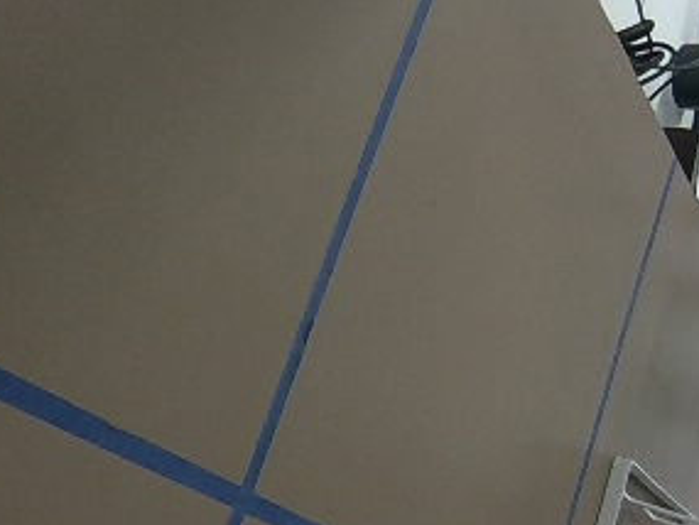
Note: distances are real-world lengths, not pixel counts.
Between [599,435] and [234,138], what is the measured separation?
501 mm

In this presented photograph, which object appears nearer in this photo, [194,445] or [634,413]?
[194,445]

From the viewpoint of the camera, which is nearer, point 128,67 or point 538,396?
point 128,67

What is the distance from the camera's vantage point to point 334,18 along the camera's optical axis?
523mm

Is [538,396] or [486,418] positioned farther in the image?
[538,396]

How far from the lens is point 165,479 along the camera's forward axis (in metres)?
0.47

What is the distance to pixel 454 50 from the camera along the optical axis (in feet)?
2.02

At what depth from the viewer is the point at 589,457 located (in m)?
0.86

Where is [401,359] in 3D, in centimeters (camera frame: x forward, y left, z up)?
(61.2, -2.8, -5.2)

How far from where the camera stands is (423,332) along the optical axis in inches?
24.71

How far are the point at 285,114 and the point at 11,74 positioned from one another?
14.9 centimetres

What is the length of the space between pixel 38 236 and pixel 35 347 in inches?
1.55

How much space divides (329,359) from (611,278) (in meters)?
0.36

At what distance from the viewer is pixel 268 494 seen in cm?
52.8

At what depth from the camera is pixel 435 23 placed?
597 millimetres

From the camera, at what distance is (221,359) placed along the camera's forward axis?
0.49 m

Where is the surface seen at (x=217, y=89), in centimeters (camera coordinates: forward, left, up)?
(46.3, 5.4, 7.0)

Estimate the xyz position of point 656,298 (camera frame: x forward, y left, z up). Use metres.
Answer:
(0.942, -0.254, -0.029)

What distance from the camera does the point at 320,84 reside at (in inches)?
20.49

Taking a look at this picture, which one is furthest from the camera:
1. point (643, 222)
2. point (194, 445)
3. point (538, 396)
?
point (643, 222)

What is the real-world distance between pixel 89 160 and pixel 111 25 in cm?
5.0

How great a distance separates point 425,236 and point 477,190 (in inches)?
2.34

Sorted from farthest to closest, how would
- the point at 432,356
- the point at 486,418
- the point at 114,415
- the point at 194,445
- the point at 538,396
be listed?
the point at 538,396 > the point at 486,418 > the point at 432,356 > the point at 194,445 > the point at 114,415
